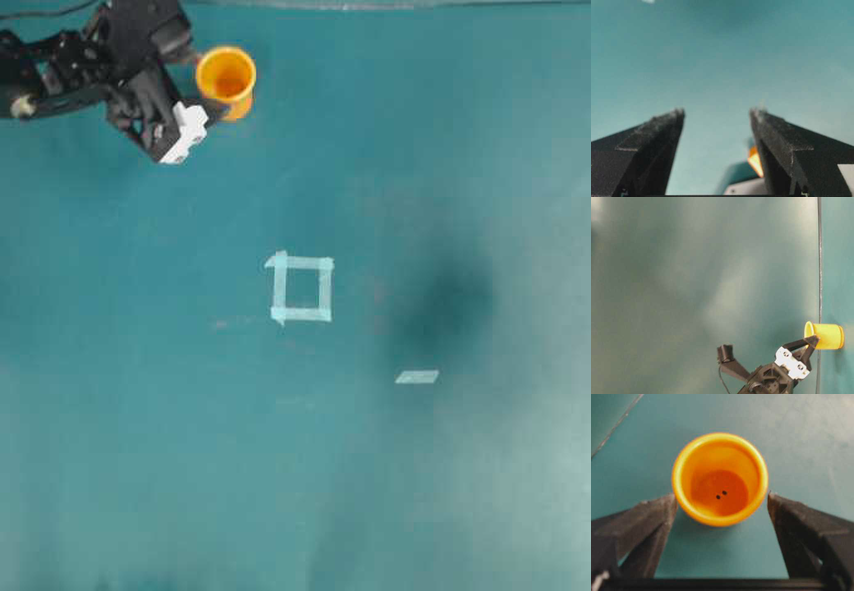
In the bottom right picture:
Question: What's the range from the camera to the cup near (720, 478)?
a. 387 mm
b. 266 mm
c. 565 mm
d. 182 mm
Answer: d

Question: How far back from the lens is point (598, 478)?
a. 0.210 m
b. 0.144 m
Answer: a

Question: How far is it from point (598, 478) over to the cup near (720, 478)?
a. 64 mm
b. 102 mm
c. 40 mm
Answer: b

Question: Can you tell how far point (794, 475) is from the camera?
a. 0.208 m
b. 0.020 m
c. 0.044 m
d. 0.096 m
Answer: a

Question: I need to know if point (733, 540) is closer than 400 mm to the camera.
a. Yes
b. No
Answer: a

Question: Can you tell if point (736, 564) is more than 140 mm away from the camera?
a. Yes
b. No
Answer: a

